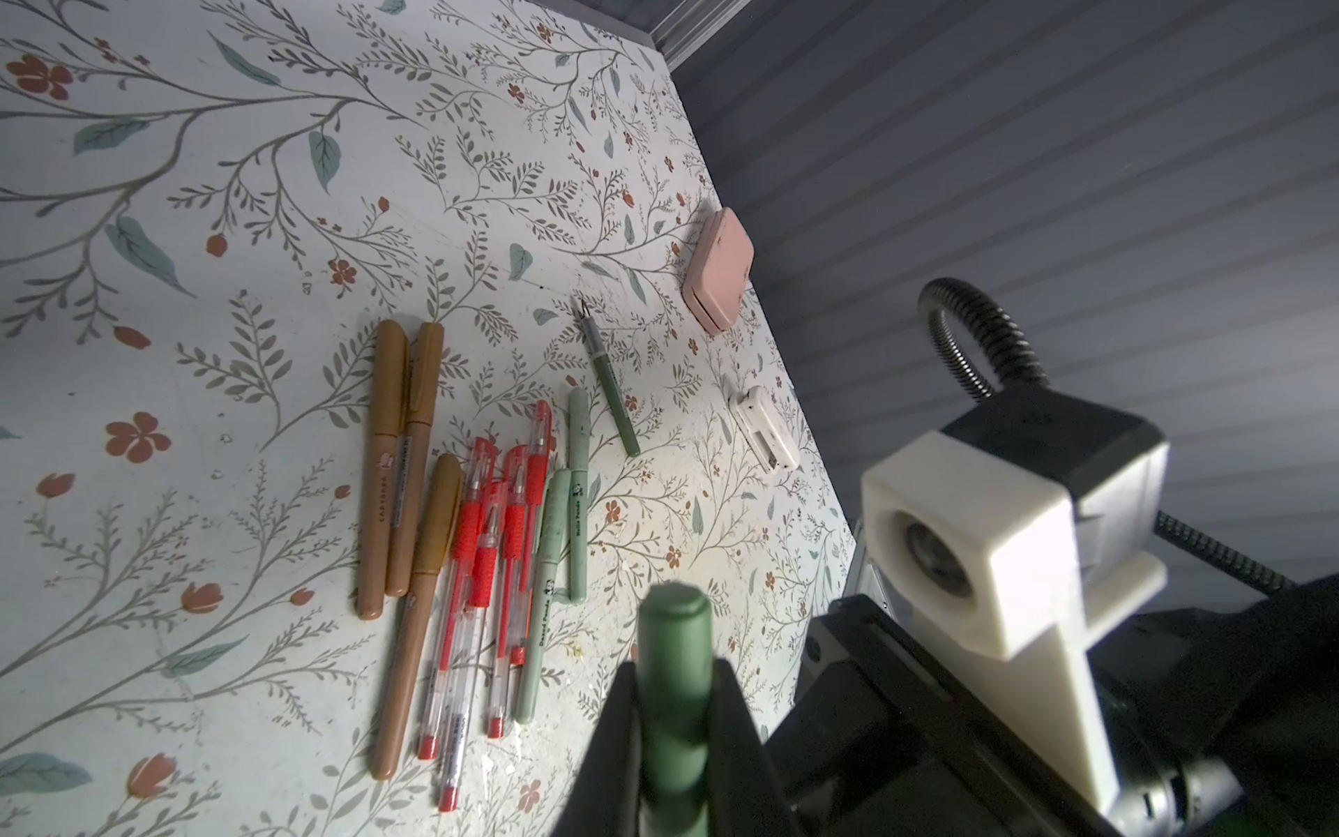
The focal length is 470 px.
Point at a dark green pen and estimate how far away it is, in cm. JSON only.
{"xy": [588, 323], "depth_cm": 36.5}
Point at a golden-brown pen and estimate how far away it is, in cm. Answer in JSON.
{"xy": [392, 344], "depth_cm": 24.1}
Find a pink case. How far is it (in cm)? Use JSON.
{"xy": [722, 257], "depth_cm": 52.3}
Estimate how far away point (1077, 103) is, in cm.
48.2
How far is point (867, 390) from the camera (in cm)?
69.0
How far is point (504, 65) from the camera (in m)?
0.368
